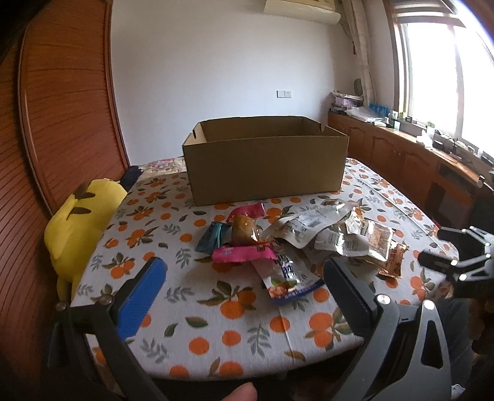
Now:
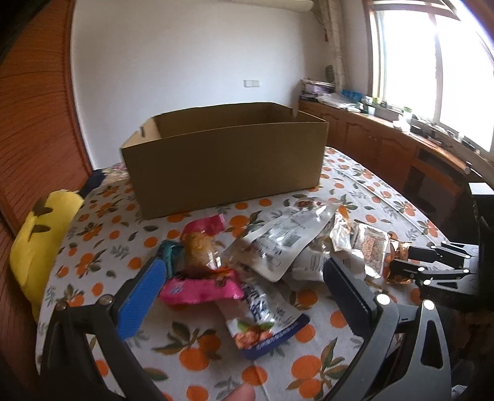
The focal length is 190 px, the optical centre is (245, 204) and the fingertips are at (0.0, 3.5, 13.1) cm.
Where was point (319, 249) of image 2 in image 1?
[335, 230]
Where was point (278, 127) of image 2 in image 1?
[307, 139]
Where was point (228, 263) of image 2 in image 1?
[265, 239]
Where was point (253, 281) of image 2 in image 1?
[284, 251]
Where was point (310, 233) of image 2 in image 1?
[330, 221]
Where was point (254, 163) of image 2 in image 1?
[288, 167]
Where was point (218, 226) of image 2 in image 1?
[259, 211]
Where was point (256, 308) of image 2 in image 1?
[286, 269]
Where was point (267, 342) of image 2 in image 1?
[293, 294]
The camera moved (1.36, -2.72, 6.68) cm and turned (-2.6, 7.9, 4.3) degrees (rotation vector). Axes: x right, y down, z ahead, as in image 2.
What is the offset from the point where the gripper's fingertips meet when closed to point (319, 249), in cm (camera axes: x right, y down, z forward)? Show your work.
Same point in image 1: (335, 230)
Lens distortion: small
Corrected for the turn = (335, 230) rotated by (2.6, -7.9, -4.3) degrees = (306, 215)
Parallax in y = 215 − 249 = -34 px
Pixels from centre = 215 − 204 = 11 px
Depth = (focal length × move down − pixels from centre × move ahead) / parallax = (190 × (-2.72) − 11 × 6.68) / (-34) = (-516.8 − 73.48) / (-34) = -590.28 / (-34) = 17.4 cm
Right of the camera ≈ 7.3 cm
Down from the camera ≈ 4.4 cm
From the fingertips = (right, down, depth) − fingertips = (7.3, 4.4, 17.4) − (0.0, 3.5, 13.1) = (7.3, 0.9, 4.3) cm
Would the fingertips close on that exact spot? no
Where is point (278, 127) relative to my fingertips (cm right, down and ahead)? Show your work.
Same point in image 1: (307, 139)
Lens distortion: small
Corrected for the turn = (307, 139) rotated by (2.6, -7.9, -4.3) degrees = (275, 128)
Parallax in x = 275 − 278 = -3 px, too small to triangulate
Estimated depth ≈ 23.8 cm
Right of the camera ≈ 4.5 cm
Down from the camera ≈ -10.4 cm
From the fingertips = (right, down, depth) − fingertips = (4.5, -10.4, 23.8) − (0.0, 3.5, 13.1) = (4.5, -13.9, 10.7) cm
Would the fingertips close on that exact spot? no
